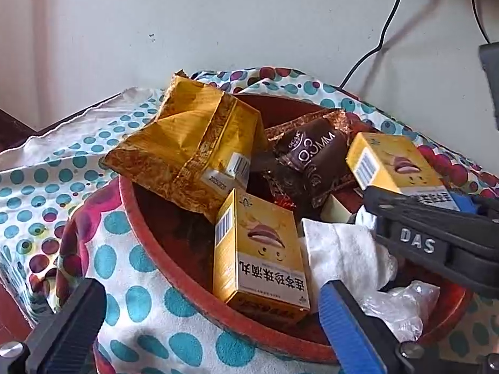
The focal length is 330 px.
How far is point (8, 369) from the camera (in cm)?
6.4
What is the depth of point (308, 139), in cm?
30.3
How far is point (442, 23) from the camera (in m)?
0.39
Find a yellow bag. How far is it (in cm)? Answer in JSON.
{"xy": [191, 155], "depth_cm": 24.9}
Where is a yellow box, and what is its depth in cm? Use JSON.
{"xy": [260, 279], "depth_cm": 17.8}
